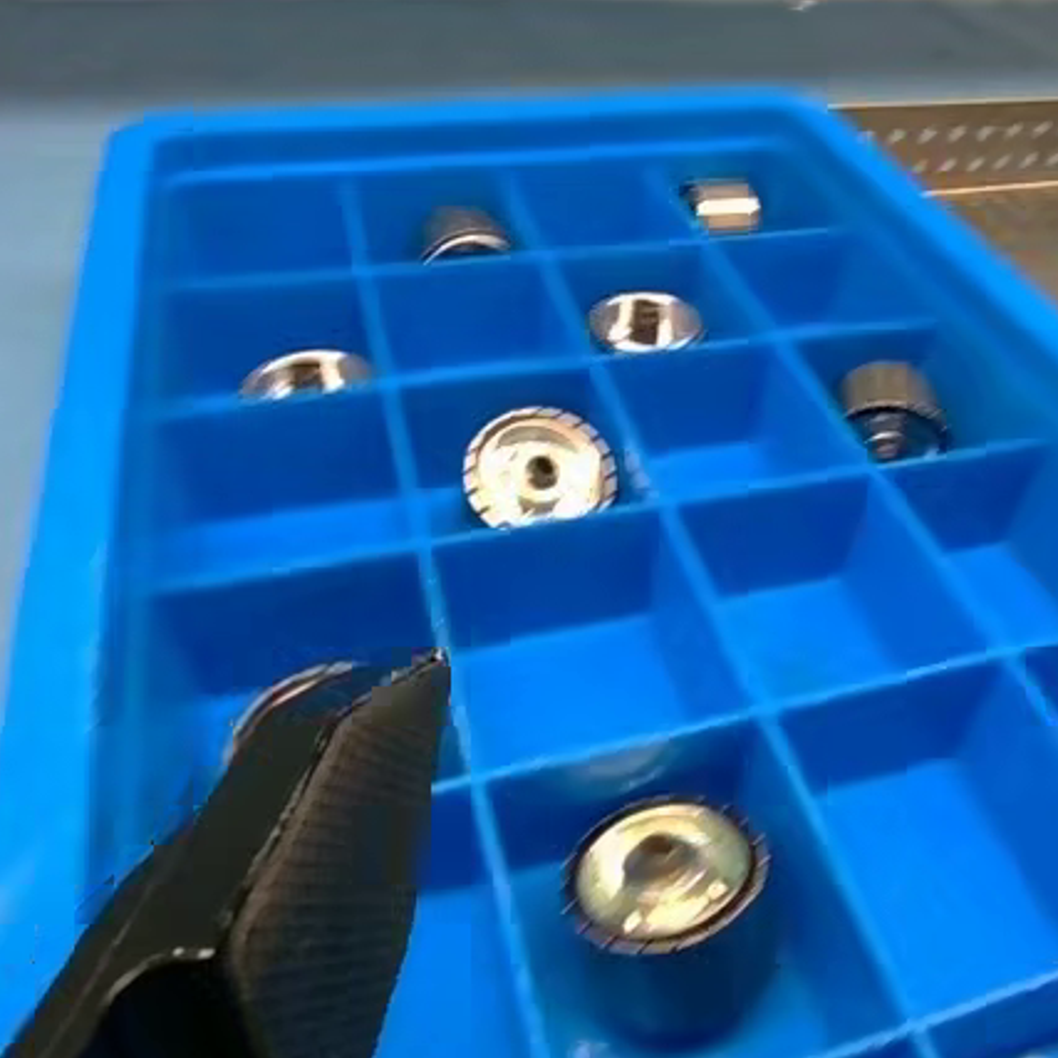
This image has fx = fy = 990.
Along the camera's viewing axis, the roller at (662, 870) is 16.1 centimeters out.
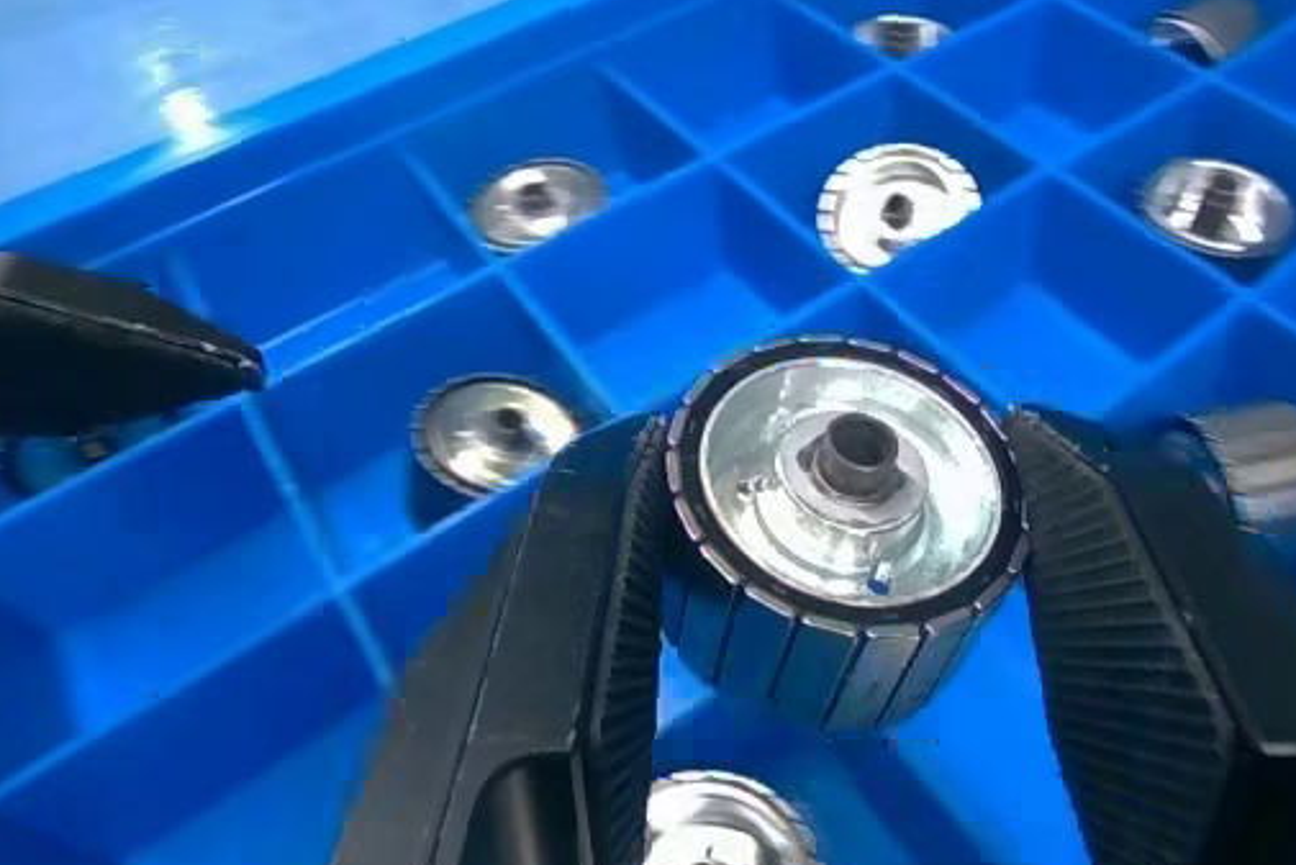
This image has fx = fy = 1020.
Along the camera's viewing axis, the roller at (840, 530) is 8.9 centimeters out.
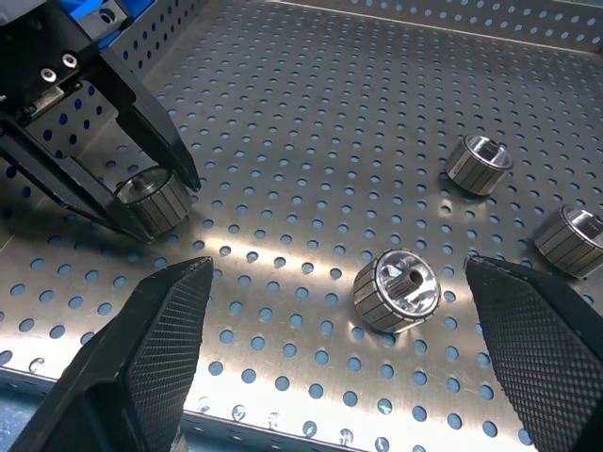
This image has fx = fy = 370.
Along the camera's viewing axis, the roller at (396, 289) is 17.2 centimeters out.
